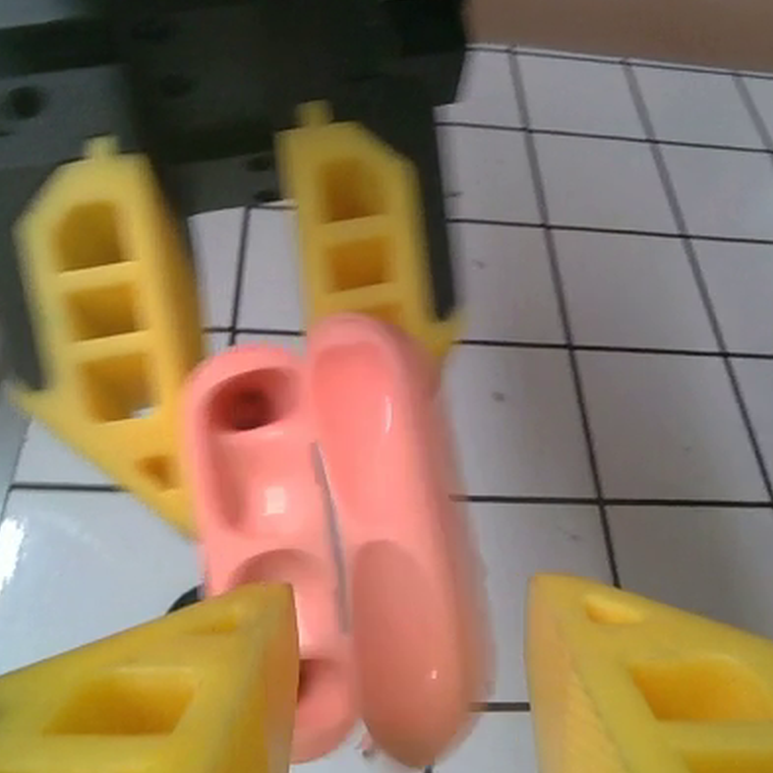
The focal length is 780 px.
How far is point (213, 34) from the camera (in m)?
0.124
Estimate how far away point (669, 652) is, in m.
0.070
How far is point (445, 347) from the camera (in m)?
0.126
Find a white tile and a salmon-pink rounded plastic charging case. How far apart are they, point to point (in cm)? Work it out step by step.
White tile: at (665, 421), depth ≈ 44.7 cm
Salmon-pink rounded plastic charging case: at (374, 555), depth ≈ 10.2 cm
Difference in the image plane ≈ 16.1 cm
Depth difference = 44.7 − 10.2 = 34.5 cm
Total distance = √(difference in the image plane² + depth difference²) = √(16.1² + 34.5²) = 38.1 cm
